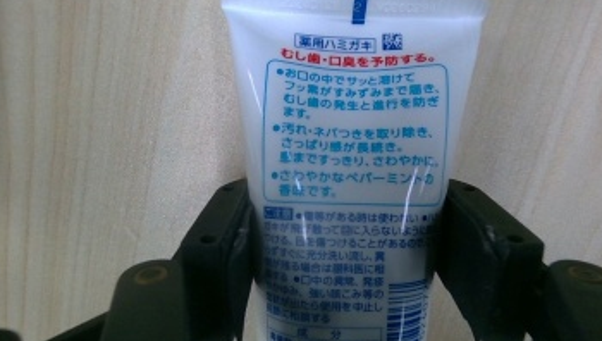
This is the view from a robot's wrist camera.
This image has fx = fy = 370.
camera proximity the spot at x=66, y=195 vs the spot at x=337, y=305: The spot at x=337, y=305
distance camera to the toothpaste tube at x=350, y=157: 75 mm
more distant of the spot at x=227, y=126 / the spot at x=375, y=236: The spot at x=227, y=126
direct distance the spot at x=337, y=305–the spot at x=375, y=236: 15 mm
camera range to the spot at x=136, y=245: 113 mm
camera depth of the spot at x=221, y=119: 106 mm
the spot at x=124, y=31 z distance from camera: 101 mm
